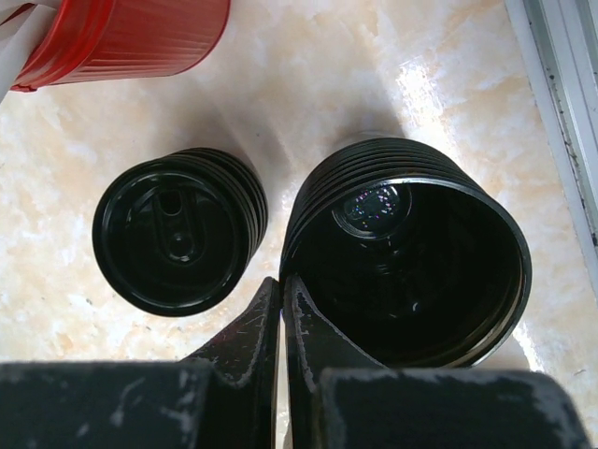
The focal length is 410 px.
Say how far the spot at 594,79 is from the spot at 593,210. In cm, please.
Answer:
Roughly 8.8 cm.
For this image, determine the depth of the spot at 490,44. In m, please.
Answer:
0.245 m, roughly.
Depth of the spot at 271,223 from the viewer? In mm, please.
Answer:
About 303 mm.
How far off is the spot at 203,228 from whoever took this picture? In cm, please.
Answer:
Close to 24.0 cm.
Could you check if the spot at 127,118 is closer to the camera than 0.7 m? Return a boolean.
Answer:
true
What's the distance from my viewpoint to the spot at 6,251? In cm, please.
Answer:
I'd estimate 34.0 cm.
